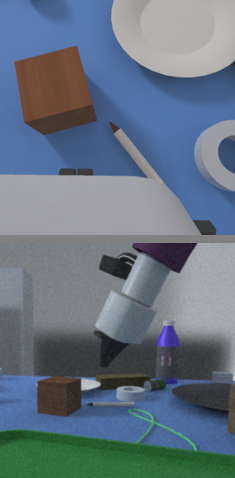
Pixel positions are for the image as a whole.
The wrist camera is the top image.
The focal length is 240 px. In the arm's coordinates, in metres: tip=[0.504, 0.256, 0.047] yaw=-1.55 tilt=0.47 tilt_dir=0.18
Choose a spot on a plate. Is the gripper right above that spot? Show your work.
Plate: at (182, 20)
Going straight down, the gripper lands at: (89, 176)
Offset right in the image ≈ 0.097 m
Offset up in the image ≈ 0.162 m
Image right, in the arm's axes = (cos(yaw), sin(yaw)) = (cos(-1.55), sin(-1.55)) = (0.021, -1.000)
Image up, in the arm's axes = (-sin(yaw), cos(yaw)) = (1.000, 0.021)
Move = offset right × image right + offset up × image up = 0.097 × (0.021, -1.000) + 0.162 × (1.000, 0.021) = (0.164, -0.094) m
New position = tip + move = (0.504, 0.256) + (0.164, -0.094) = (0.668, 0.162) m
Length of the move = √(0.164² + (-0.094)²) = 0.189 m
Lined up (within 0.02 m)? 0.189 ≥ 0.02, so no
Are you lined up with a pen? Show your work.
Pen: at (135, 154)
Going straight down, the gripper lands at: (89, 176)
Offset right in the image ≈ 0.041 m
Offset up in the image ≈ 0.019 m
Image right, in the arm's axes = (cos(yaw), sin(yaw)) = (cos(-1.55), sin(-1.55)) = (0.021, -1.000)
Image up, in the arm's axes = (-sin(yaw), cos(yaw)) = (1.000, 0.021)
Move = offset right × image right + offset up × image up = 0.041 × (0.021, -1.000) + 0.019 × (1.000, 0.021) = (0.020, -0.041) m
New position = tip + move = (0.504, 0.256) + (0.020, -0.041) = (0.524, 0.215) m
Length of the move = √(0.020² + (-0.041)²) = 0.046 m
Lined up (within 0.02 m)? 0.046 ≥ 0.02, so no
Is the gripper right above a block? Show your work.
Block: at (54, 91)
Going straight down, the gripper lands at: (89, 176)
Offset right in the image ≈ -0.024 m
Offset up in the image ≈ 0.062 m
Image right, in the arm's axes = (cos(yaw), sin(yaw)) = (cos(-1.55), sin(-1.55)) = (0.021, -1.000)
Image up, in the arm's axes = (-sin(yaw), cos(yaw)) = (1.000, 0.021)
Move = offset right × image right + offset up × image up = -0.024 × (0.021, -1.000) + 0.062 × (1.000, 0.021) = (0.061, 0.025) m
New position = tip + move = (0.504, 0.256) + (0.061, 0.025) = (0.565, 0.281) m
Length of the move = √(0.061² + 0.025²) = 0.066 m
Lined up (within 0.02 m)? 0.066 ≥ 0.02, so no
